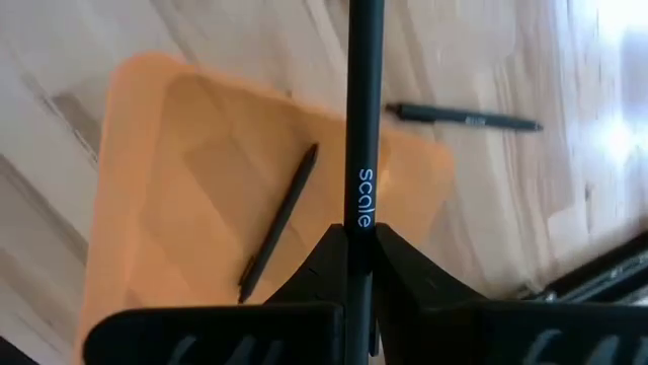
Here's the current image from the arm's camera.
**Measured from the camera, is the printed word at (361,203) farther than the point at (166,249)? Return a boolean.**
false

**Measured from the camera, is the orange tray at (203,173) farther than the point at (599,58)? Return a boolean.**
false

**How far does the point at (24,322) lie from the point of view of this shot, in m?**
0.243 meters

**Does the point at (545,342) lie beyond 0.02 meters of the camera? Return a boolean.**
true

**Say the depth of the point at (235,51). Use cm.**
21.1 centimeters

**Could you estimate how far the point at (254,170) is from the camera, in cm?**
24.3 centimeters

